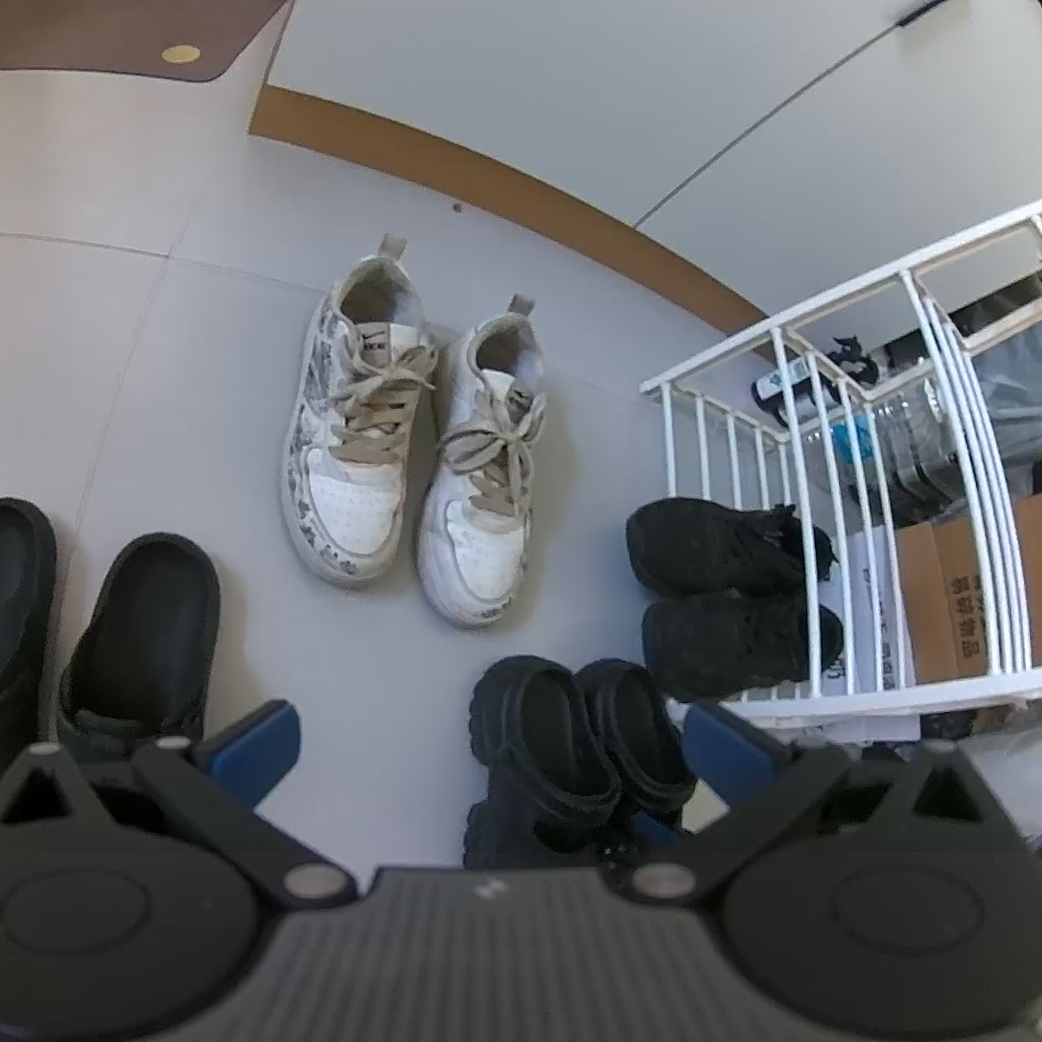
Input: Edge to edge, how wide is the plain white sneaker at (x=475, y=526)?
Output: 8 cm or so.
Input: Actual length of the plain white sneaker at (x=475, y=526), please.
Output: It measures roughly 28 cm.
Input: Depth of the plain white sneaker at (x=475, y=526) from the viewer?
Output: Around 51 cm.
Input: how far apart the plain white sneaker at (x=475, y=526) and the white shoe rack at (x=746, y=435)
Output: approx 53 cm
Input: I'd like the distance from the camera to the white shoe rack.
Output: The camera is 83 cm from the white shoe rack.
